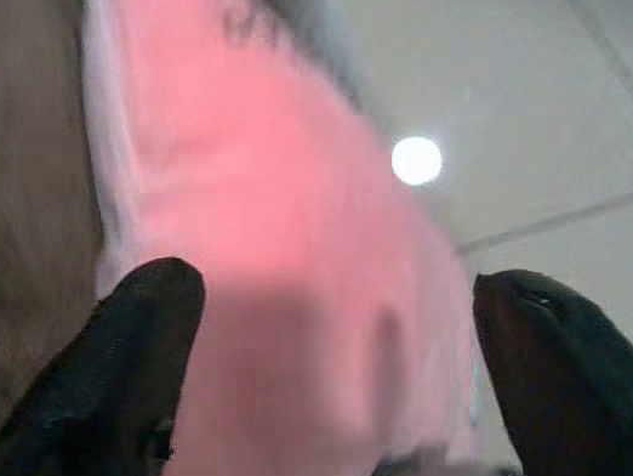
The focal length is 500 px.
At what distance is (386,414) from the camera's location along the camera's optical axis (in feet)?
0.53

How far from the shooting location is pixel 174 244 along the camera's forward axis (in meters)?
0.14

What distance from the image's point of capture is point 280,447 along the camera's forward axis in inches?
5.11

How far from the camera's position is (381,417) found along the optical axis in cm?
15.8

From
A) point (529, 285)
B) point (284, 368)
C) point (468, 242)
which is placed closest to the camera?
point (529, 285)

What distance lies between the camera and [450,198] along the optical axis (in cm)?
52.7

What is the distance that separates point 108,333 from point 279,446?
0.245ft

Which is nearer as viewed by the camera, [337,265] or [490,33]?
[337,265]

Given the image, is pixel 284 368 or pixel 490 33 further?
pixel 490 33

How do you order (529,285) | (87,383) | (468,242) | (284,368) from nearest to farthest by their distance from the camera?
1. (87,383)
2. (529,285)
3. (284,368)
4. (468,242)

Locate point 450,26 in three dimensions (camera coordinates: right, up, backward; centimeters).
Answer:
(15.8, 25.1, -60.1)

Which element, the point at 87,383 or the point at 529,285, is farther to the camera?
the point at 529,285

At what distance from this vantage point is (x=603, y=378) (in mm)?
69

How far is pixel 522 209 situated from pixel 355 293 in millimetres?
415

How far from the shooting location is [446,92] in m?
0.57

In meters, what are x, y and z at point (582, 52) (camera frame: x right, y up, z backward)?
(0.308, 0.214, -0.591)

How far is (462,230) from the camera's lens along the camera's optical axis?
516mm

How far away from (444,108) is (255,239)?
46.7 centimetres

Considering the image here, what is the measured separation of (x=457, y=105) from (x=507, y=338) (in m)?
0.52

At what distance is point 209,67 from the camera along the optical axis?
0.17 metres

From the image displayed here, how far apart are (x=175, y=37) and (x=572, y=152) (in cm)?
49.8

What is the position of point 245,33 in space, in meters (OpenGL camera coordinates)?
(-0.026, 0.075, -0.182)

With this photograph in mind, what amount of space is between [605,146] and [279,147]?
0.51 metres
